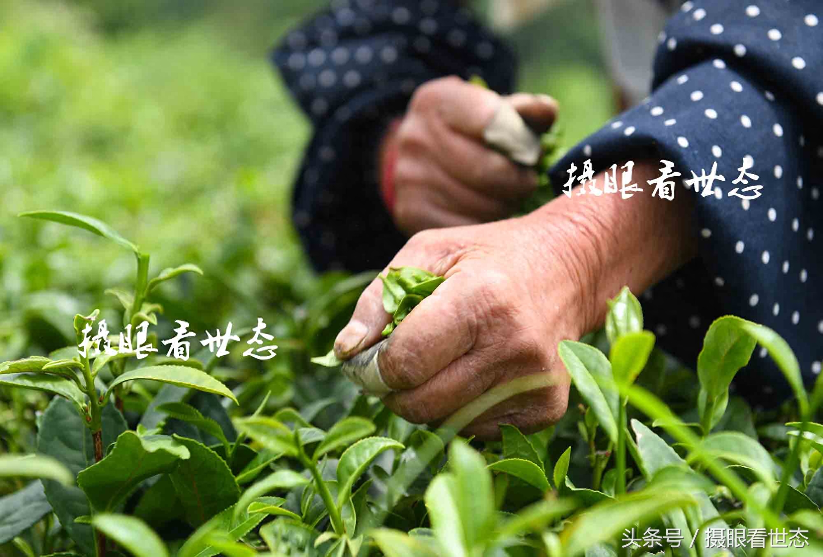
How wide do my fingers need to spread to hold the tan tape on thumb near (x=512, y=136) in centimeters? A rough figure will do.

2

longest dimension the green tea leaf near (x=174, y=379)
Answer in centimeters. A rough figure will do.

5

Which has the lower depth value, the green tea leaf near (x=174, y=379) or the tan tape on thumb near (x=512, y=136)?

green tea leaf

